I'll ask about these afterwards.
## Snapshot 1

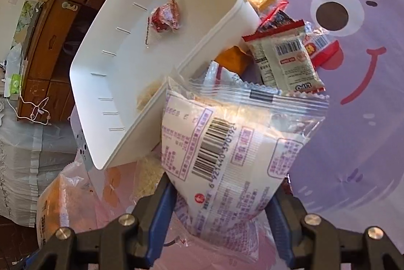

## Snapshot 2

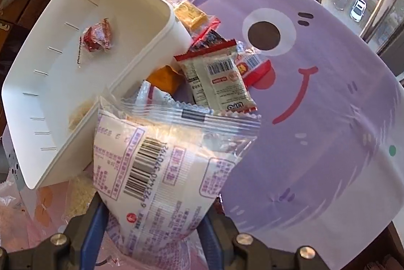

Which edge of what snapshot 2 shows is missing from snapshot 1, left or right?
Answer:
right
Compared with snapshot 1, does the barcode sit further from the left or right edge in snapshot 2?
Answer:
right
